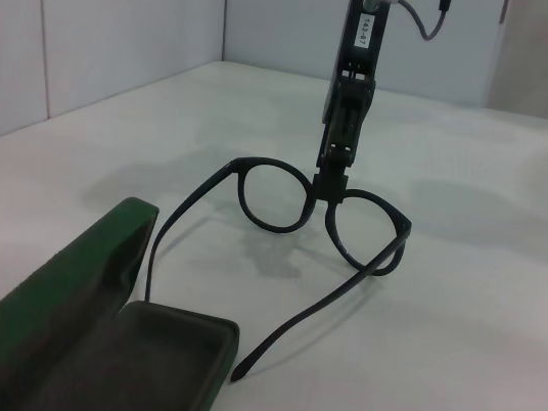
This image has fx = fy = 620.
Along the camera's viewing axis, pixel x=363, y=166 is 60 centimetres out.
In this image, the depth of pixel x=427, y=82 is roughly 85 centimetres.
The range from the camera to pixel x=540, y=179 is 61 centimetres.
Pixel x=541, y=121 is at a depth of 80 centimetres.
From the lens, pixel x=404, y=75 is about 86 centimetres away.
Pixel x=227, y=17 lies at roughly 92 centimetres from the camera.
